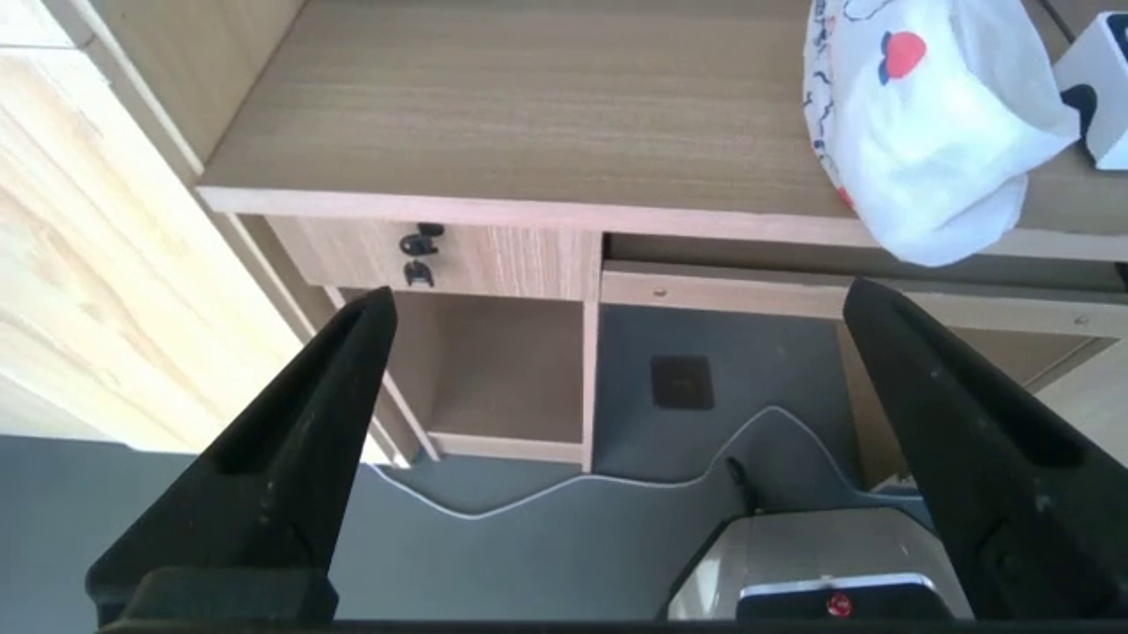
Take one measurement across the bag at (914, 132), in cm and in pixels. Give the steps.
Physical span ≈ 18.3 cm
Endpoints: (811, 132), (1079, 132)
Span in the image = 1079 - 811 = 268 px
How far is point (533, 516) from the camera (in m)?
0.995
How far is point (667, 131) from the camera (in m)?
0.477
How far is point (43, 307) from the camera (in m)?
0.622
